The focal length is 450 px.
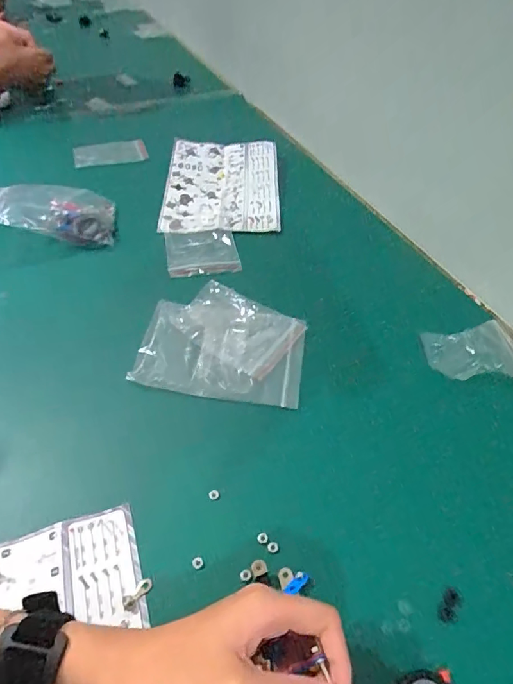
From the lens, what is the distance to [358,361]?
511 millimetres

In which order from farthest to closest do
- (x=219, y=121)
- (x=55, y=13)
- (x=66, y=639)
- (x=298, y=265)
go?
(x=55, y=13) > (x=219, y=121) > (x=298, y=265) > (x=66, y=639)

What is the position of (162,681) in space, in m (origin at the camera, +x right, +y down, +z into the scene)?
(-0.047, 0.170, 0.224)

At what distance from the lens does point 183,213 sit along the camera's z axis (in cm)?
62.9

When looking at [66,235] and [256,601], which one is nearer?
[256,601]

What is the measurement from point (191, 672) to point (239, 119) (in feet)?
3.825

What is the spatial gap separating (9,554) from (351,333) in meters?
0.392

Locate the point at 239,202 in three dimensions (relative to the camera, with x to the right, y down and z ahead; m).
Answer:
(-0.025, -0.204, 0.651)

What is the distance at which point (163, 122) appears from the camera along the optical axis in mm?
1008

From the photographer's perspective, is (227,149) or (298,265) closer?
(298,265)

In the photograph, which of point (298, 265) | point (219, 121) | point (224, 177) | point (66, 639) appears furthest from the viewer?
point (219, 121)

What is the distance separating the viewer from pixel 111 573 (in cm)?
32.0

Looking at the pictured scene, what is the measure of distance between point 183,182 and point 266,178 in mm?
127

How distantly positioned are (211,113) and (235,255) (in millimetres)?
654

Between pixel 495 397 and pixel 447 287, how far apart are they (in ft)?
0.516

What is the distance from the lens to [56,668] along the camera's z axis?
232mm

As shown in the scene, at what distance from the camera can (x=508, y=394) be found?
1.441ft

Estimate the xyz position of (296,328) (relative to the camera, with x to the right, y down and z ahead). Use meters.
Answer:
(0.043, -0.015, 0.477)

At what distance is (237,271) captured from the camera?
21.70 inches

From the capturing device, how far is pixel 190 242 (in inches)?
23.14

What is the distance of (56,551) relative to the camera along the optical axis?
1.078ft

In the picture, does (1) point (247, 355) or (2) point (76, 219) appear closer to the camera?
(1) point (247, 355)

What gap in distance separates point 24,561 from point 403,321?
42.1 cm
